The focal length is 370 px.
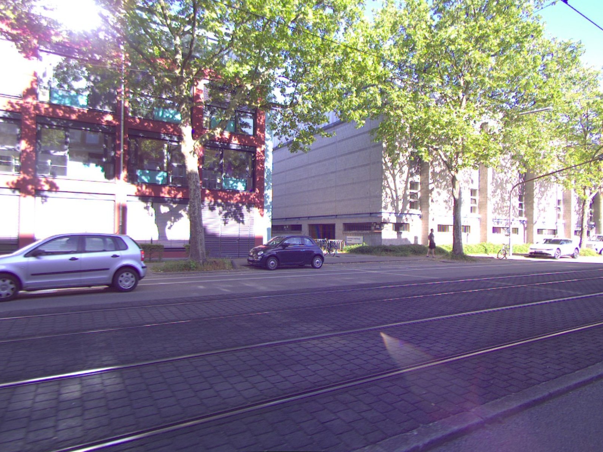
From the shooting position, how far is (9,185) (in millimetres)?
15539

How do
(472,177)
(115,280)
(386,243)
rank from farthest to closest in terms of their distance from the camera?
(472,177) > (386,243) > (115,280)

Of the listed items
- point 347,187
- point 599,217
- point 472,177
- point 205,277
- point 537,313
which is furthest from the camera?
point 599,217

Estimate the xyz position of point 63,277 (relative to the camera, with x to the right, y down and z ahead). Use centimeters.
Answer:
(-547, 113, 832)

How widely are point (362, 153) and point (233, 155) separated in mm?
10097

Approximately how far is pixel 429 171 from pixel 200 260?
67.1ft

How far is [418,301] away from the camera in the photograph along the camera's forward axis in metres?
7.45

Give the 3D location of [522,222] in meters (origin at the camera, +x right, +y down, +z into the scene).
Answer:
(21.74, -0.35, 37.30)

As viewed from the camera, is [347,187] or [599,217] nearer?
[347,187]

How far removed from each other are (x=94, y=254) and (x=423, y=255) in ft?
65.4

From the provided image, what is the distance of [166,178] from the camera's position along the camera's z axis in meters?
19.4

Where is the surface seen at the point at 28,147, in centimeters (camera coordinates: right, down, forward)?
(-1196, -331, 1587)

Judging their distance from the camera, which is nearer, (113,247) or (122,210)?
(113,247)

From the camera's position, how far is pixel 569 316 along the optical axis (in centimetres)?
646

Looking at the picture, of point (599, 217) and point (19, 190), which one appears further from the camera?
point (599, 217)

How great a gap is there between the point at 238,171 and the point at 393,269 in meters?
15.2

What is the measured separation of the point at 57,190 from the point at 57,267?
10.3 meters

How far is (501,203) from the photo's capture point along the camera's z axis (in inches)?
1392

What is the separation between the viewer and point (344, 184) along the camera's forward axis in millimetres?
30499

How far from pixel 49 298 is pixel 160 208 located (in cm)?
1150

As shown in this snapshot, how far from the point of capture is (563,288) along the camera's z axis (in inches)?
383

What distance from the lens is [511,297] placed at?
8214mm

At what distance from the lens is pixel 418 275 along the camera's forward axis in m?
12.7
